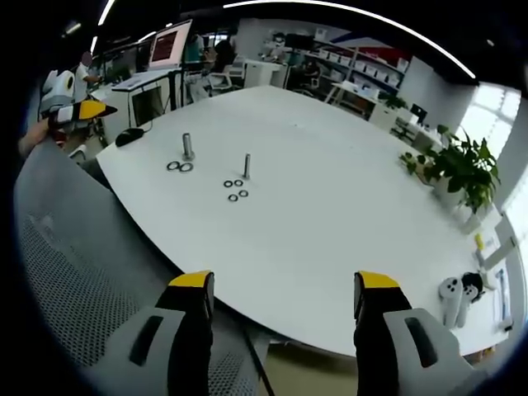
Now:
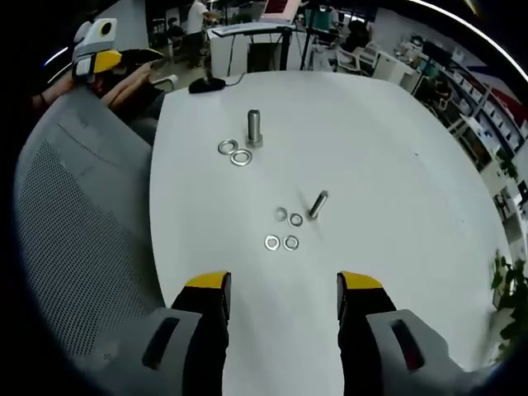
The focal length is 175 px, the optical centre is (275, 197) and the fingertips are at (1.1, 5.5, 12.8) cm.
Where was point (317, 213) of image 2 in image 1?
[248, 174]
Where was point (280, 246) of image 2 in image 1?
[237, 198]
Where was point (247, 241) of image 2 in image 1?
[215, 205]
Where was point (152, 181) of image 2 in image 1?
[129, 210]
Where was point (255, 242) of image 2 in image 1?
[222, 203]
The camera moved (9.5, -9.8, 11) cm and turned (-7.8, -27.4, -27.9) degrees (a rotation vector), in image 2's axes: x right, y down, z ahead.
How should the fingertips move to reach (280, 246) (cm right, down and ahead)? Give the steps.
In image 1: (237, 198)
Lens distortion: small
Corrected for the turn = (237, 198) rotated by (7.8, 27.4, 27.9) degrees = (329, 177)
Shift in y = 177 − 246 = -69 px
Pixels from centre = 177 − 197 = -20 px
Depth = (focal length × move down − pixels from centre × move ahead) ÷ shift = (175 × (-9.8) − (-20) × 11) ÷ (-69) = (-1715 − (-220)) ÷ (-69) = -1495 ÷ (-69) = 21.7 cm
Right of the camera = (x − centre x) × depth ÷ focal length = (280 − 275) × 21.7 ÷ 175 = 0.6 cm
Down from the camera = (y − centre y) × depth ÷ focal length = (246 − 197) × 21.7 ÷ 175 = 6.1 cm
Offset = (right, down, depth) − fingertips = (0.6, 6.1, 21.7) − (1.1, 5.5, 12.8) = (-0.5, 0.6, 8.9) cm
Is that point where the fingertips would close? no
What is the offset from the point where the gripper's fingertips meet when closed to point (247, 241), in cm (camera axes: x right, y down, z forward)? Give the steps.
In image 1: (215, 205)
Lens distortion: small
Corrected for the turn = (215, 205) rotated by (7.8, 27.4, 27.9) degrees = (307, 174)
Shift in y = 174 − 241 = -67 px
Pixels from centre = 174 − 197 = -23 px
Depth = (focal length × move down − pixels from centre × move ahead) ÷ shift = (175 × (-9.8) − (-23) × 11) ÷ (-67) = (-1715 − (-253)) ÷ (-67) = -1462 ÷ (-67) = 21.8 cm
Right of the camera ≈ -3.5 cm
Down from the camera ≈ 5.7 cm
Offset = (right, down, depth) − fingertips = (-3.5, 5.7, 21.8) − (1.1, 5.5, 12.8) = (-4.6, 0.2, 9.0) cm
Is that point where the fingertips would close? no
